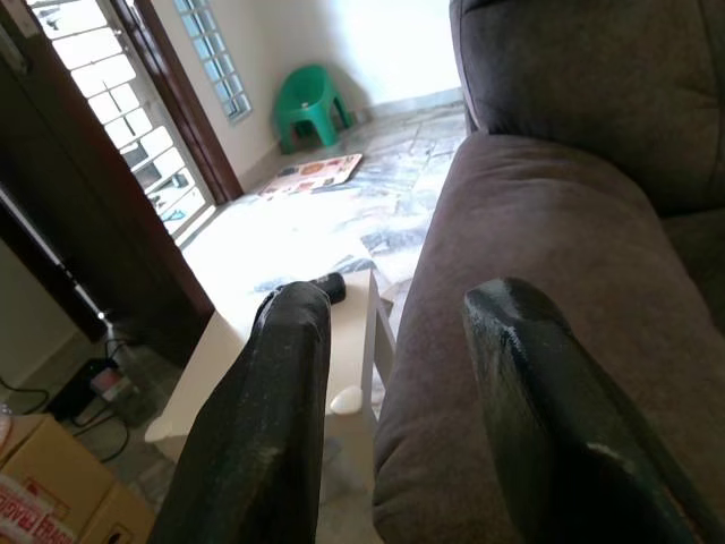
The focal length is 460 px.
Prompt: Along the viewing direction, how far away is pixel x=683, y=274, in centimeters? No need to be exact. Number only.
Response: 46

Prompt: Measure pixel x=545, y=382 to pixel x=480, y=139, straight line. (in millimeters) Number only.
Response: 693

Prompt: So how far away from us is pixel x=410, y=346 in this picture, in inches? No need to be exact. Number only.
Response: 15

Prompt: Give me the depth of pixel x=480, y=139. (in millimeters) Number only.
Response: 705

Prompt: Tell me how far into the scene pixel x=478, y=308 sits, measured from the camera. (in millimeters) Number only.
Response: 90

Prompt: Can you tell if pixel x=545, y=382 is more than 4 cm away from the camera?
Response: yes

